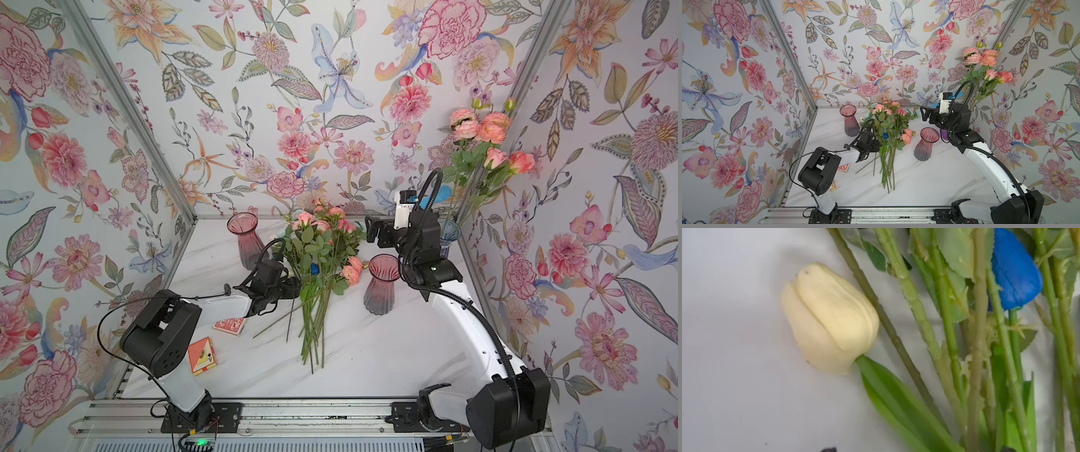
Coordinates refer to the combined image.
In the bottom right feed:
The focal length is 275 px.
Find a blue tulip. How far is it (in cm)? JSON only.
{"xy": [1015, 275], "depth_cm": 13.2}
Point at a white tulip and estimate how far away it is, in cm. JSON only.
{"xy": [829, 320], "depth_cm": 10.0}
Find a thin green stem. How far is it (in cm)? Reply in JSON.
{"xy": [972, 445], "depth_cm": 9.4}
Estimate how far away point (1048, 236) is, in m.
0.161
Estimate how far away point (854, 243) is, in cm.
14.1
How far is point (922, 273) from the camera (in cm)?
12.3
